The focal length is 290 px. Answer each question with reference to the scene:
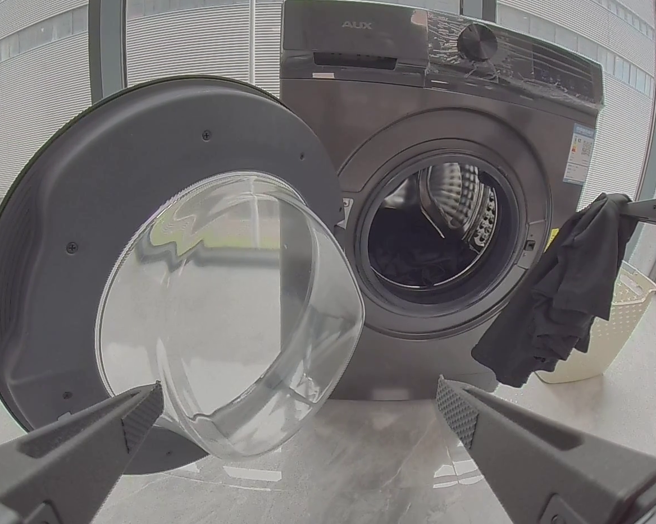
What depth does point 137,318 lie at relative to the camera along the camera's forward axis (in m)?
0.20

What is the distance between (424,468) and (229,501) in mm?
417

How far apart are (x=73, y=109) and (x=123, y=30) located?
0.41 meters

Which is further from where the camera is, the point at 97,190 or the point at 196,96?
the point at 196,96

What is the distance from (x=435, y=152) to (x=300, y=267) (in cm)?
29.0

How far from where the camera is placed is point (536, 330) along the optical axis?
39.6 cm

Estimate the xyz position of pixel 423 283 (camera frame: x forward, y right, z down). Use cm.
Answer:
(64.2, 21.3, 4.8)

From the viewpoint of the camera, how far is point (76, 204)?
0.451ft

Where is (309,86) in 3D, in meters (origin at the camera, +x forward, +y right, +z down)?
(0.378, -0.023, -0.254)

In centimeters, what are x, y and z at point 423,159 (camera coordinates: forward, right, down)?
(43.8, 15.4, -16.0)

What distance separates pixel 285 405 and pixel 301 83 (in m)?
0.44

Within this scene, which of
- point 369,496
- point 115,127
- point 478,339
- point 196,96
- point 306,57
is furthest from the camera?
point 478,339

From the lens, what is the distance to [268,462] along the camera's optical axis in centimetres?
55.8

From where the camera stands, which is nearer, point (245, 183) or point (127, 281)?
point (127, 281)

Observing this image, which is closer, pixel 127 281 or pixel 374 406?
pixel 127 281

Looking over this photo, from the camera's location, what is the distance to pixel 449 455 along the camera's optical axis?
596mm

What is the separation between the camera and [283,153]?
0.929ft

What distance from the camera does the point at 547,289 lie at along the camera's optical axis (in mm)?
373

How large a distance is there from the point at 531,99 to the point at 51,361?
2.190 ft

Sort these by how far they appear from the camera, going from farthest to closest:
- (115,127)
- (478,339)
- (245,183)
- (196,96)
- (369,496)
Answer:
(478,339) > (369,496) > (245,183) > (196,96) > (115,127)

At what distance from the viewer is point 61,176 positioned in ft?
0.41

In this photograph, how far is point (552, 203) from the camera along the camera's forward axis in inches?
18.71

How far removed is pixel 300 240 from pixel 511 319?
1.231 ft
